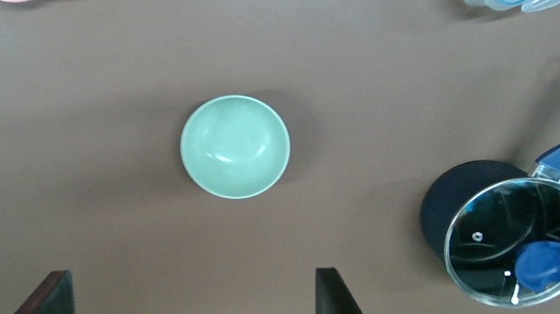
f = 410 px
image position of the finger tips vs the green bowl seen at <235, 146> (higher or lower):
Lower.
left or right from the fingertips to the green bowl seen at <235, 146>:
Right.
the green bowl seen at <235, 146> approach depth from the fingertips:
399 millimeters.
